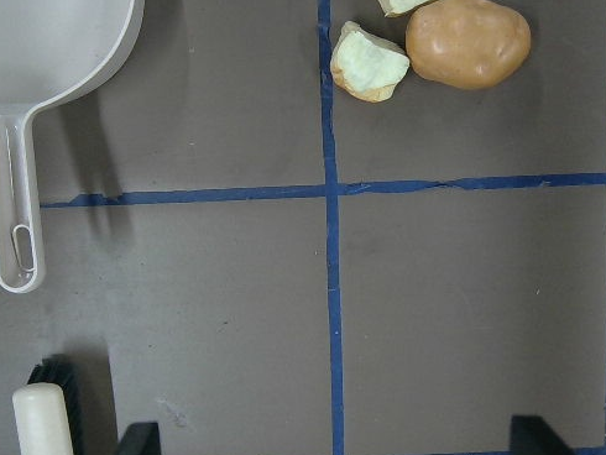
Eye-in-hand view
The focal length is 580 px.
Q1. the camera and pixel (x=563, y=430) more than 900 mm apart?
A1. No.

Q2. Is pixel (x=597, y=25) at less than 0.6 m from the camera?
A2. Yes.

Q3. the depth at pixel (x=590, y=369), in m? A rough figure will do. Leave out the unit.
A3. 0.50

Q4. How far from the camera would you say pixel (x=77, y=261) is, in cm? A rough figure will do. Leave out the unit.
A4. 48

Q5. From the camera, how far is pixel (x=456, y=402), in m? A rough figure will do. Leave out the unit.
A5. 0.50

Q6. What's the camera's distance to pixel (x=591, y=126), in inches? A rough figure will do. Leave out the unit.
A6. 19

